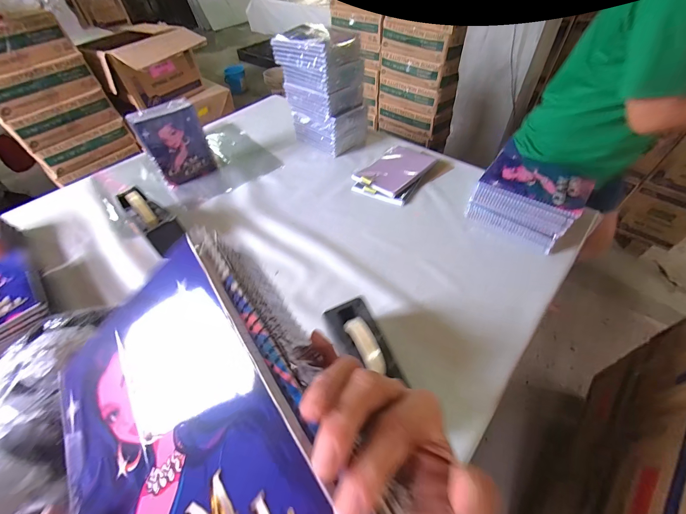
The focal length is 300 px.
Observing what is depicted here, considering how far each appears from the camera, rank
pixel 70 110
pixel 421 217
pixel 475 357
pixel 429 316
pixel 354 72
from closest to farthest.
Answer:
pixel 475 357 < pixel 429 316 < pixel 421 217 < pixel 354 72 < pixel 70 110

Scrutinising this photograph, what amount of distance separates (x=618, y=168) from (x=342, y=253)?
754mm

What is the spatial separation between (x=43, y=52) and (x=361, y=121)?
1281mm

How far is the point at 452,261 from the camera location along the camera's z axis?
651mm

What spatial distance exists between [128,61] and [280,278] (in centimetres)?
138.3

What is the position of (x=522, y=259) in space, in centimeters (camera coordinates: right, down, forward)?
(38.6, 0.5, 64.2)

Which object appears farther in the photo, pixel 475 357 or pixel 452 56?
pixel 452 56

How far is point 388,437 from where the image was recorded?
5.32 inches

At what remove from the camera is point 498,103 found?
48.24 inches

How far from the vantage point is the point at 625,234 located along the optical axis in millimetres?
1553

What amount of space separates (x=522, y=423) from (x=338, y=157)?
119.1 cm

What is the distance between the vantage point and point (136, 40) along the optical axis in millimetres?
1315

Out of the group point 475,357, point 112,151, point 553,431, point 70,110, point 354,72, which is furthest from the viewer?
point 112,151

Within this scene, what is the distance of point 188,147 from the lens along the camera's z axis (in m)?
0.848

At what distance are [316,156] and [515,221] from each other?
0.601 metres

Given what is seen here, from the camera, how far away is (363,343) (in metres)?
0.426

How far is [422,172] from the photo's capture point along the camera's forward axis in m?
0.826

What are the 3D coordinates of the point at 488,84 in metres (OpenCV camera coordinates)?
(0.590, -0.701, 1.211)

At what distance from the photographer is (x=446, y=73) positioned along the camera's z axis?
1.426 meters

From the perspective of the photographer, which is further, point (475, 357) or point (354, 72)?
point (354, 72)

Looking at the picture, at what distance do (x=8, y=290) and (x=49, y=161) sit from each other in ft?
3.470

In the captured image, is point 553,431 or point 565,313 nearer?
point 553,431

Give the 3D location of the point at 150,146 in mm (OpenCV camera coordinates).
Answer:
(-506, -292, 783)
